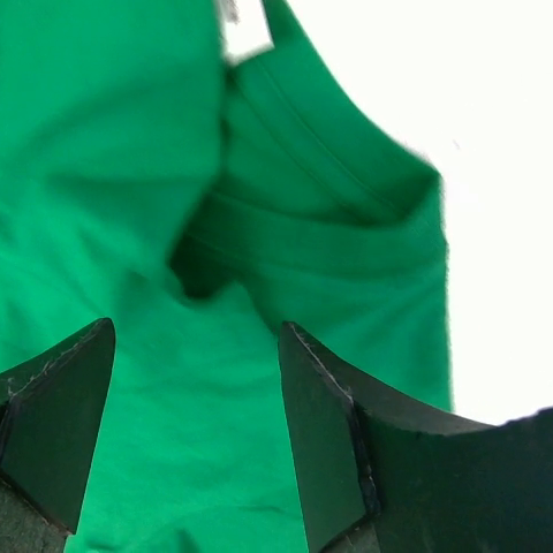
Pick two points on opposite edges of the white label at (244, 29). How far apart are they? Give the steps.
True size ≈ 1.4 cm
Edges: (221, 33), (268, 26)
Size in pixels = √((268 − 221)² + (33 − 26)²) = 48 px
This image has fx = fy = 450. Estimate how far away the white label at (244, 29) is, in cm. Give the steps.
Depth = focal length × true size / size in pixels = 450 × 1.4 / 48 = 13.1 cm
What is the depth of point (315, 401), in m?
0.09
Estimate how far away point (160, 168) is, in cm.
16.4
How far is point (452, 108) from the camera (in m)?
0.14
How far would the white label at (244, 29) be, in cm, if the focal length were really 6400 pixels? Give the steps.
Depth = focal length × true size / size in pixels = 6400 × 1.4 / 48 = 186.7 cm
